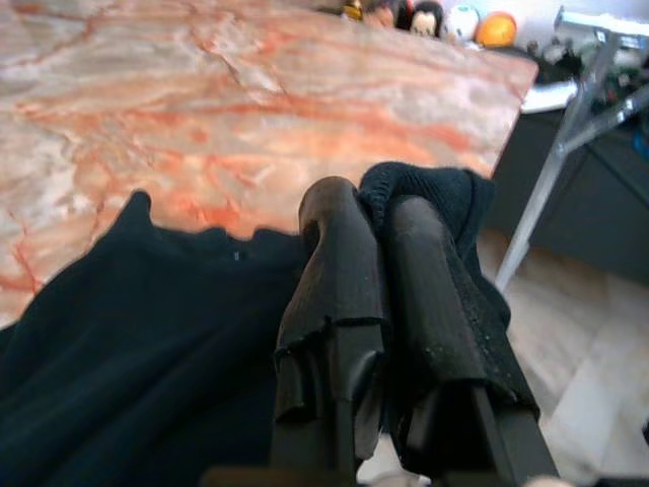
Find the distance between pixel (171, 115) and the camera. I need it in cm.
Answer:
39.6 cm
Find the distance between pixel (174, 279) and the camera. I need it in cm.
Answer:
21.6 cm
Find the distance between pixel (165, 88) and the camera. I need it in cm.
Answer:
44.3 cm
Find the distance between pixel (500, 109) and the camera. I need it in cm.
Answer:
45.7 cm
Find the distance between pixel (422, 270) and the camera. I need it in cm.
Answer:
6.6 cm
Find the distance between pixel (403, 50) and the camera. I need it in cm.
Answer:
59.3 cm
